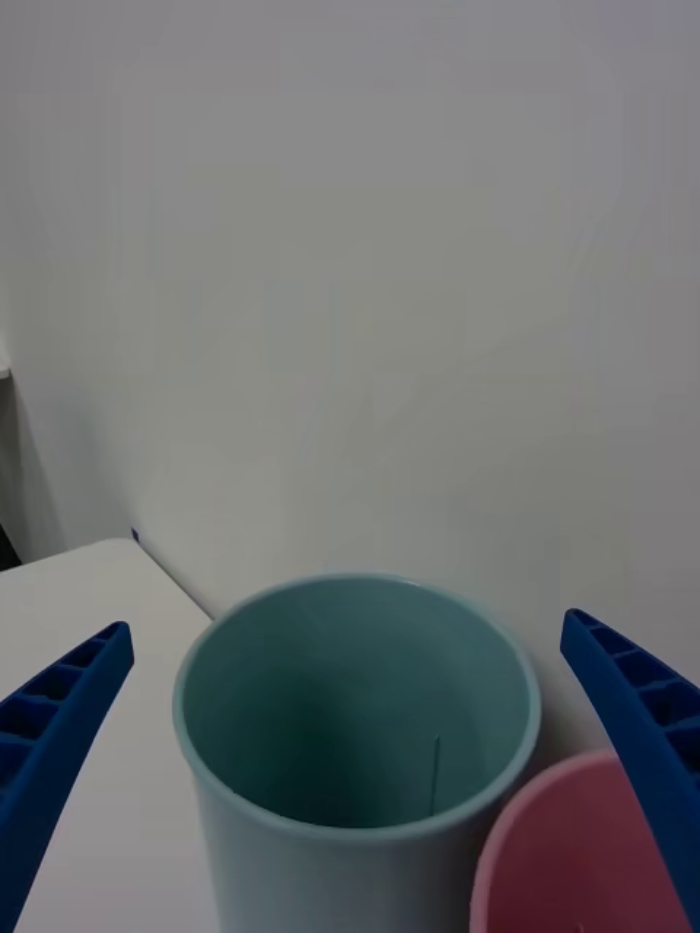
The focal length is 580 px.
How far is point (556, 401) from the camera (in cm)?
25.3
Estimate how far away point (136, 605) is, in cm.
68.8
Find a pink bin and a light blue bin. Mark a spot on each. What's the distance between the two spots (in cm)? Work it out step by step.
Pink bin: at (585, 853), depth ≈ 22.2 cm
Light blue bin: at (293, 876), depth ≈ 20.8 cm
Offset in the image plane ≈ 11.3 cm
Depth offset = 22.2 − 20.8 = 1.4 cm
Total distance = √(offset in the image plane² + depth offset²) = √(11.3² + 1.4²) = 11.4 cm
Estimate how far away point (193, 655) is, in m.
0.279
